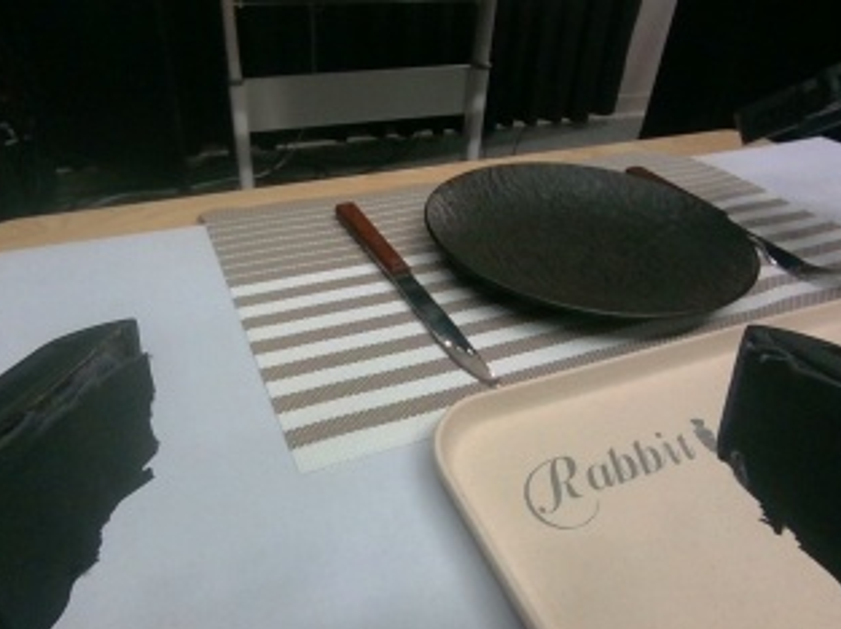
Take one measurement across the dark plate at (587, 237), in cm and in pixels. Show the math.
Physical size ≈ 20.3 cm
Edges: (424, 216), (757, 264)
Size in pixels = √((757 - 424)² + (264 - 216)²) = 336 px
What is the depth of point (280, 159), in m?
2.110
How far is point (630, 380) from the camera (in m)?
0.287
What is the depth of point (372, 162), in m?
2.139
